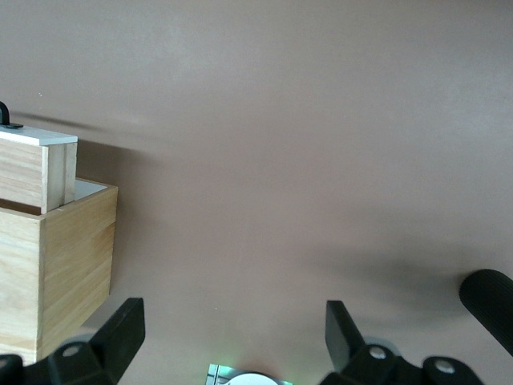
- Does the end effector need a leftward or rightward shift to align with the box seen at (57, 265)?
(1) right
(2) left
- 2
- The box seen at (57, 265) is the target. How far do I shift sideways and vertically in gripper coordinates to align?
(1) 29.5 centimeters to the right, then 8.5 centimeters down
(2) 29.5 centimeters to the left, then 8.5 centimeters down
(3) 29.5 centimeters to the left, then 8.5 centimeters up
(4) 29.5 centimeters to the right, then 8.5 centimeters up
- 2
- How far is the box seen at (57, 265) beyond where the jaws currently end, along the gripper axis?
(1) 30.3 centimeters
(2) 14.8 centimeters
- 1
